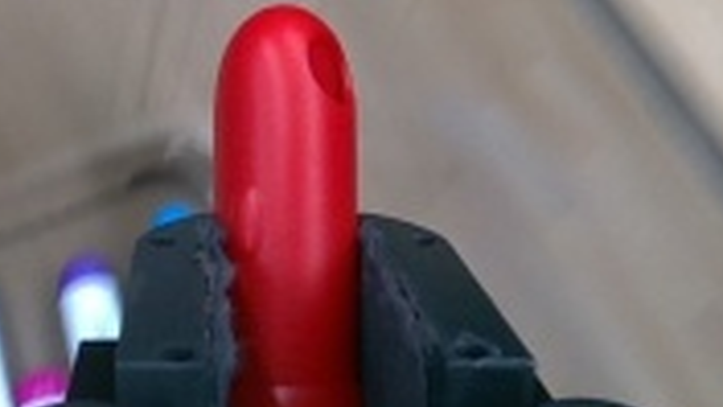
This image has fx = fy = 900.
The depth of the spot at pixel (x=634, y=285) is 30.0 cm.
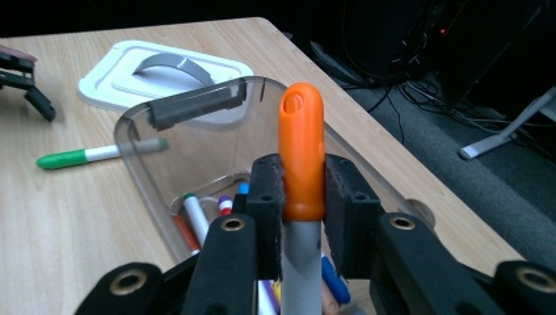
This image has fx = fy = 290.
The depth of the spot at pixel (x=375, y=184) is 23.5 cm.
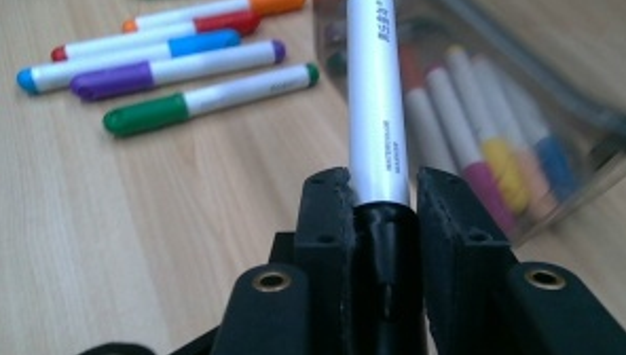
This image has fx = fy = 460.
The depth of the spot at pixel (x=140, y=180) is 26.4 cm.
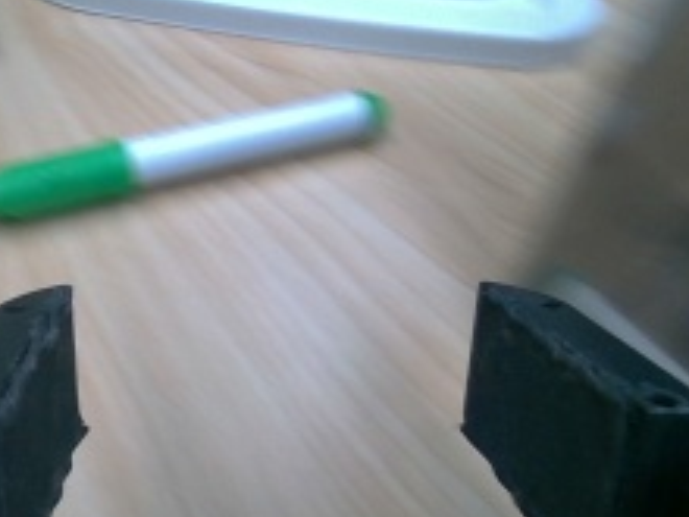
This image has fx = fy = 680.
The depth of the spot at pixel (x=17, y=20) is 25.0 cm.
